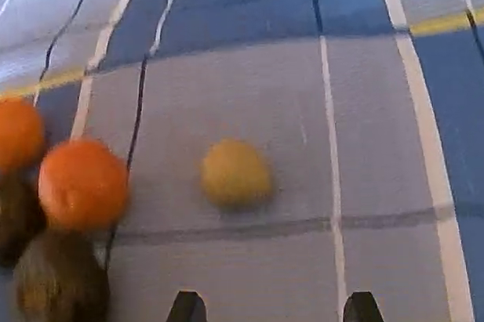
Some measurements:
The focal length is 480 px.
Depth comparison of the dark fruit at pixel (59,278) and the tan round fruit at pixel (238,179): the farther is the tan round fruit.
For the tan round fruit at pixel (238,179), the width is 2.6 centimetres.
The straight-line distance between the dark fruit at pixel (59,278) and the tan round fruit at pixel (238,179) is 7.4 centimetres.
